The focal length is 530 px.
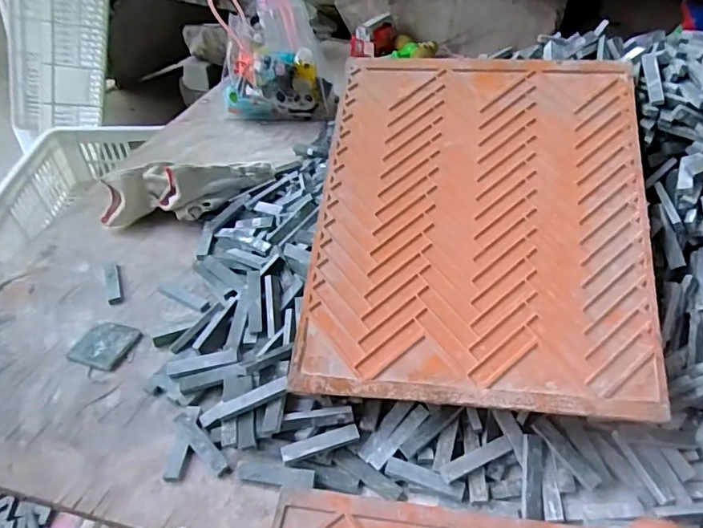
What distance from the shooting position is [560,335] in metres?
0.423

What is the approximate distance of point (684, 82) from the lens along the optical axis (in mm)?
503

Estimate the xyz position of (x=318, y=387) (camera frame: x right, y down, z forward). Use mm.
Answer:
(-26, 101, 435)

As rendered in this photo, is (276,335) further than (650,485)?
Yes

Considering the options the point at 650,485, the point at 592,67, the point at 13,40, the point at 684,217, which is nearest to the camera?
the point at 650,485

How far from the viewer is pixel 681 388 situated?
0.430 metres

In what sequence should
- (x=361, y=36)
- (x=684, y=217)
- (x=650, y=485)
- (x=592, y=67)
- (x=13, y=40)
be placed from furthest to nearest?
(x=13, y=40)
(x=361, y=36)
(x=592, y=67)
(x=684, y=217)
(x=650, y=485)

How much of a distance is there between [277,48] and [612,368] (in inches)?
25.79

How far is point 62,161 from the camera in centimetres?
109.8

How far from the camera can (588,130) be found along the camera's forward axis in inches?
19.28

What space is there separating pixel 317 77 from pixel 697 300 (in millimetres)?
596

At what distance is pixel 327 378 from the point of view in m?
0.438

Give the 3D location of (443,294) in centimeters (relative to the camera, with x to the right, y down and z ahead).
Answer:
(8.0, 2.7, 45.1)

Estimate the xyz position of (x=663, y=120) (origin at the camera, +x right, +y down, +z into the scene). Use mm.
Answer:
(312, -143, 502)

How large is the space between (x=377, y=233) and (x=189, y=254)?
0.247 m

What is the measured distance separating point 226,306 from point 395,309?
175 millimetres

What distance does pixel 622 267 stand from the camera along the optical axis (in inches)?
17.11

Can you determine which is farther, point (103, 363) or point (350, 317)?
point (103, 363)

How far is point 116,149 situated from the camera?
1185mm

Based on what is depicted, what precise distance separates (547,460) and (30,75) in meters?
1.409

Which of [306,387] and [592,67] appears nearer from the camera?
[306,387]

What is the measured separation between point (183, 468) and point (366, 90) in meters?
0.392

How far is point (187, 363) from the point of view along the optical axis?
495 millimetres
